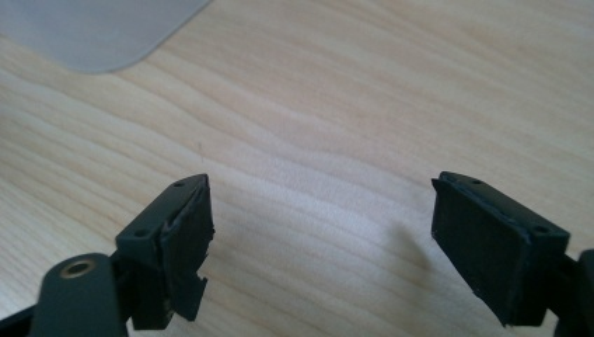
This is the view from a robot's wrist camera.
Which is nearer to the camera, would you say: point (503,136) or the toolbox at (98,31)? Point (503,136)
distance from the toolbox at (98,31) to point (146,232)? Around 0.148 meters
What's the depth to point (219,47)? Around 0.155 meters
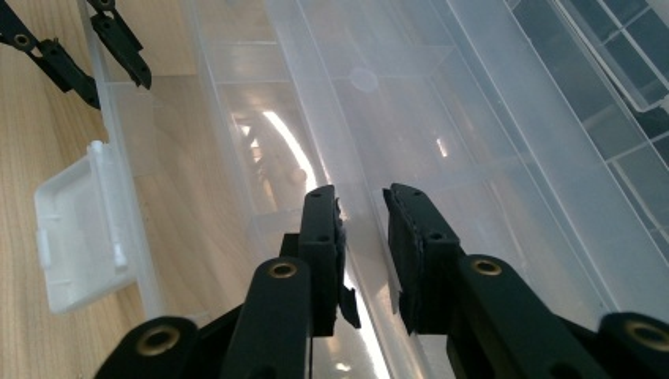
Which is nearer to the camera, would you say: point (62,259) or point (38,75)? Point (62,259)
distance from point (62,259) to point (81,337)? Around 0.066 meters
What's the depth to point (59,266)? Around 0.167 meters
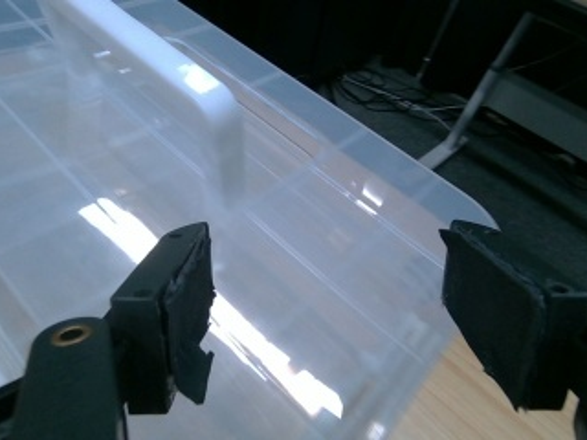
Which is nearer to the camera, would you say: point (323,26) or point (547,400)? Point (547,400)
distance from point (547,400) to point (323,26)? Around 1.640 meters
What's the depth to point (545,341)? Around 0.069 meters
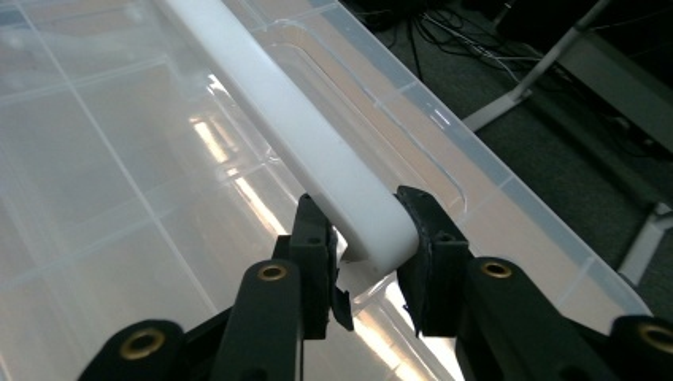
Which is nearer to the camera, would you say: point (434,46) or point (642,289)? Point (642,289)
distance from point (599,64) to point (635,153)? Around 0.600 meters
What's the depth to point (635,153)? Around 1.573 meters
